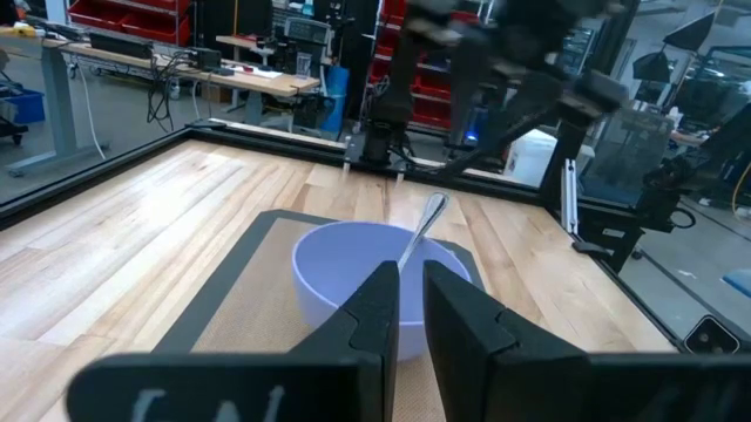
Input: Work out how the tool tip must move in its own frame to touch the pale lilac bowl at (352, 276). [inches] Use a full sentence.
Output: In the end effector's own frame, reaching the pale lilac bowl at (352, 276) takes a move of 1.4 in left, 5.1 in down and 9.2 in forward.
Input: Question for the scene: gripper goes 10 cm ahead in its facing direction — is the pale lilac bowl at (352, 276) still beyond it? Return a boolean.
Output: true
